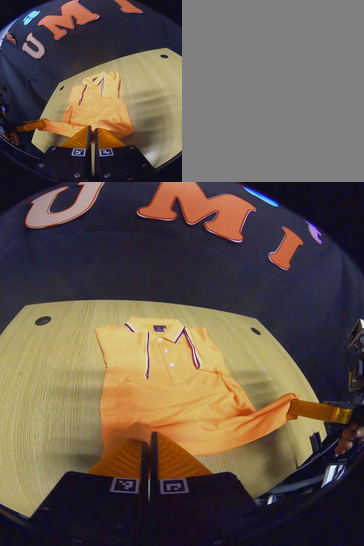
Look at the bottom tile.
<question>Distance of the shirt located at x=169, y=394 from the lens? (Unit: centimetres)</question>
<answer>31.2 centimetres</answer>
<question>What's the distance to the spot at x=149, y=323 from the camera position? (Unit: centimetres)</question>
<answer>48.2 centimetres</answer>
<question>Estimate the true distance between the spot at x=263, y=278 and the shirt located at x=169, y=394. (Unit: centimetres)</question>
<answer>66.9 centimetres</answer>
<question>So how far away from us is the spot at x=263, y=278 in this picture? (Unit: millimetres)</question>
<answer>546 millimetres</answer>
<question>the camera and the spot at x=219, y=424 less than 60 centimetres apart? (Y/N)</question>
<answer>Y</answer>
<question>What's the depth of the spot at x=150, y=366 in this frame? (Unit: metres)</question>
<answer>0.351 metres</answer>
